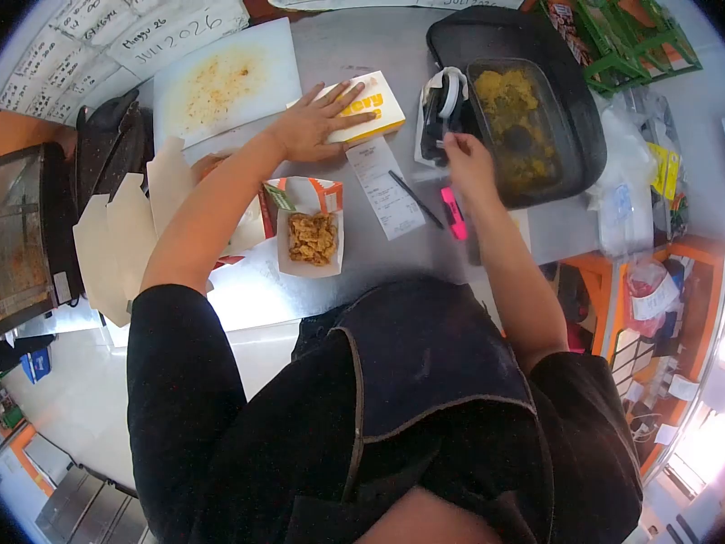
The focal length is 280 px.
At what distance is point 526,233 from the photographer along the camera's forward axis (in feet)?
1.563

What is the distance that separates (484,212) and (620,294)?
0.642 metres

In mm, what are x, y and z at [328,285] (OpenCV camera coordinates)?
(-65, 25, 525)

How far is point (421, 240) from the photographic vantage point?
684mm

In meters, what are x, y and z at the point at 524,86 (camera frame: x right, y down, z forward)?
(0.344, -0.399, 0.418)

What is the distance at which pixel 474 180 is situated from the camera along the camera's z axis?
34.9 cm

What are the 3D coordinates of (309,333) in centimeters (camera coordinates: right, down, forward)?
(-9.8, 11.4, 50.1)

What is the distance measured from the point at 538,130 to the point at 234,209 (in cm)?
60.0

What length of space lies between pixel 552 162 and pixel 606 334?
56.7cm

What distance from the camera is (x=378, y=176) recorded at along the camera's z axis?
0.490 meters

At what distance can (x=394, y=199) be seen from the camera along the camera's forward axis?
0.499 meters

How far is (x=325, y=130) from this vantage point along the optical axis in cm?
38.9

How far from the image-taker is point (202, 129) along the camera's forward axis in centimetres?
43.6

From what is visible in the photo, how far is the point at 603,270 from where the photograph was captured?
592 millimetres

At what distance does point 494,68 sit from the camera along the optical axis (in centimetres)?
40.4
